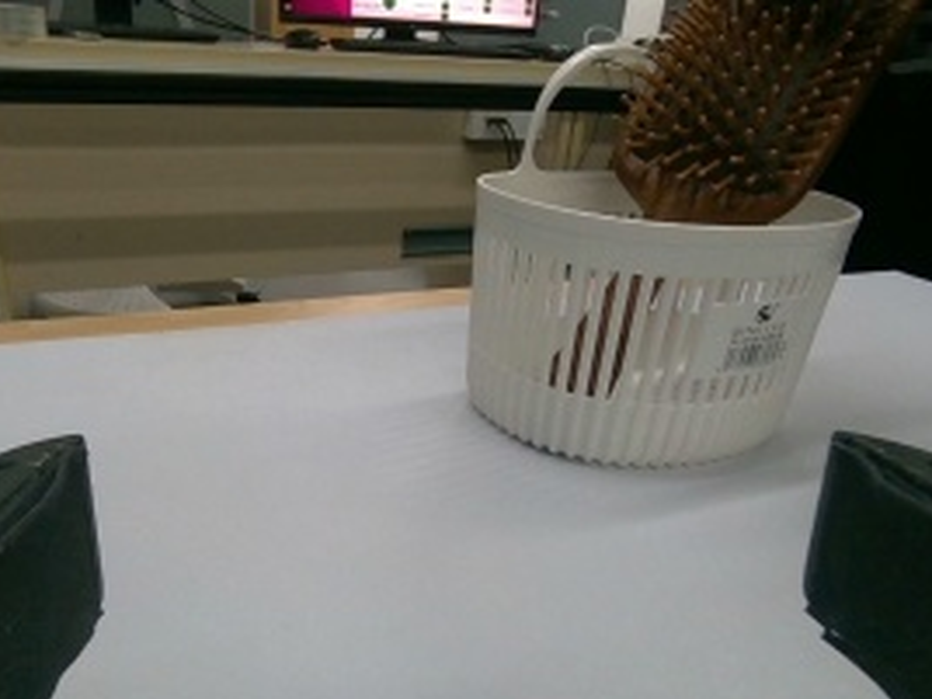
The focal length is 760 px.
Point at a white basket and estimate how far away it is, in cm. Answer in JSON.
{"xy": [641, 321], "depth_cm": 27.8}
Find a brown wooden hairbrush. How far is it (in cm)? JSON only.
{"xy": [766, 64], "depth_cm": 29.9}
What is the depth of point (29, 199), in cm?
129.1
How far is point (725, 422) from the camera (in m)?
0.30
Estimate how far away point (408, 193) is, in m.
1.55
